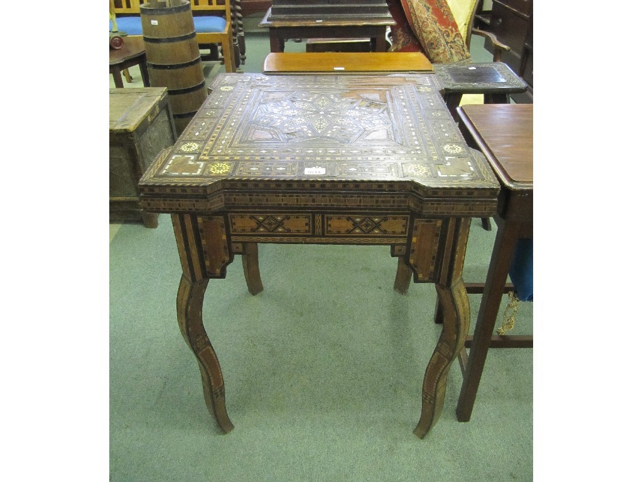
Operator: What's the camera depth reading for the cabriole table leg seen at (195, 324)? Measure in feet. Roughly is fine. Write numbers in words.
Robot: five feet
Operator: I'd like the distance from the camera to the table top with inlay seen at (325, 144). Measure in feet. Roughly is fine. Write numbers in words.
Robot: four feet
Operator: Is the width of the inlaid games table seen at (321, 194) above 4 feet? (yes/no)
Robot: no
